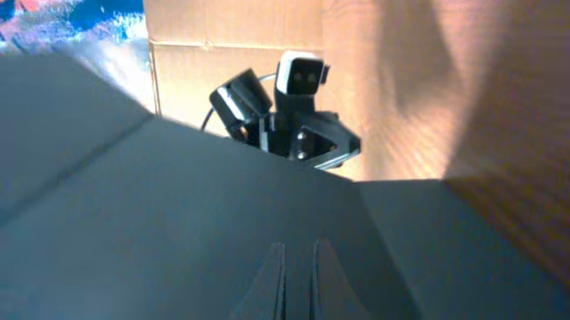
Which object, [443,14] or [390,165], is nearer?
[443,14]

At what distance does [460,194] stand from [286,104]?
0.18 m

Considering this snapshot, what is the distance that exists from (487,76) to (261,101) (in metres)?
0.25

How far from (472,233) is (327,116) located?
17.0 cm

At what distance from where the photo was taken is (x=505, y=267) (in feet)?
0.56

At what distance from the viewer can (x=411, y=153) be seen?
320mm

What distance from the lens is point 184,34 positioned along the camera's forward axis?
0.91 m

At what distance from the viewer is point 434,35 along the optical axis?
25.8cm

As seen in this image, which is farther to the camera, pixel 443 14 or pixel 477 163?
pixel 443 14

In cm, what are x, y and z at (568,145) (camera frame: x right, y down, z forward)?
(14.3, -0.7, 14.4)

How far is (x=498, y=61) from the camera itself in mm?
185

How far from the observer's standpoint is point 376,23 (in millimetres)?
405

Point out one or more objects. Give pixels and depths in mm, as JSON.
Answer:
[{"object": "cardboard wall", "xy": [214, 53], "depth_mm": 930}]

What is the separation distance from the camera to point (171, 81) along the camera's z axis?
966mm

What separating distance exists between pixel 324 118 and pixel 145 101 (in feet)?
2.89

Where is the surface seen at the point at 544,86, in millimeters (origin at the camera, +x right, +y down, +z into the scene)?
(141, -39, 154)

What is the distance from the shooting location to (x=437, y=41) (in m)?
0.25

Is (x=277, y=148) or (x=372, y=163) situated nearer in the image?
(x=277, y=148)
